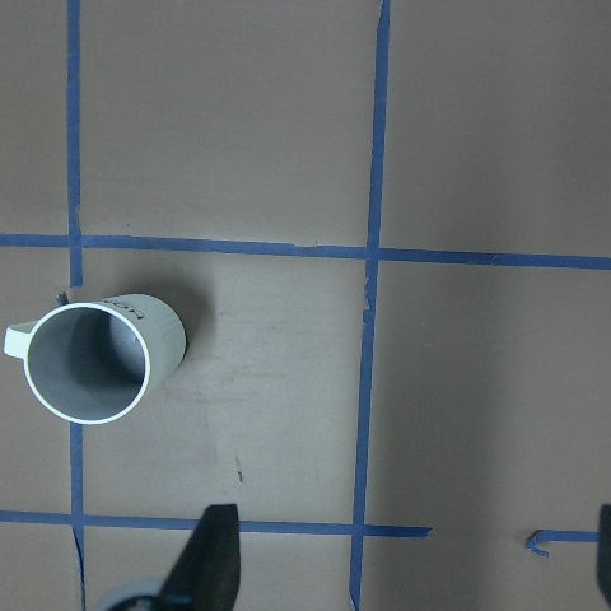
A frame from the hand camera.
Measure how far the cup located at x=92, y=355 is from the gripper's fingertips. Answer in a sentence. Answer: That's about 39.6 cm.
